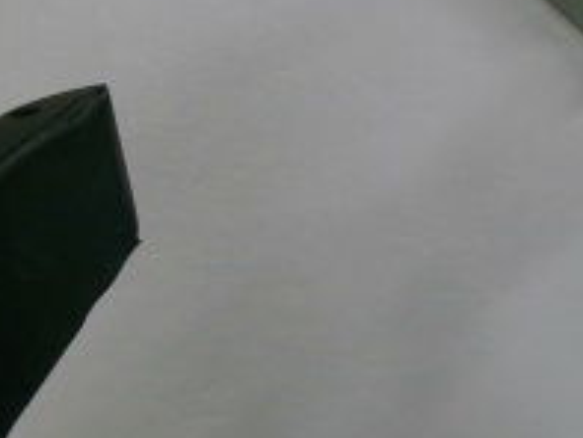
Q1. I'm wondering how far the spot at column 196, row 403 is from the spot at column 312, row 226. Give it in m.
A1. 0.055 m

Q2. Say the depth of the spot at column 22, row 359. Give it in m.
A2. 0.075 m

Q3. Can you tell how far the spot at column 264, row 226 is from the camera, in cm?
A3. 18.8 cm

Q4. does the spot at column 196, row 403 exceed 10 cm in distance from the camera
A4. yes

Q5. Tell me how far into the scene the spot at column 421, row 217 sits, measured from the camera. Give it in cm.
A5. 18.4 cm

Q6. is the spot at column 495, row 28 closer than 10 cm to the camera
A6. no

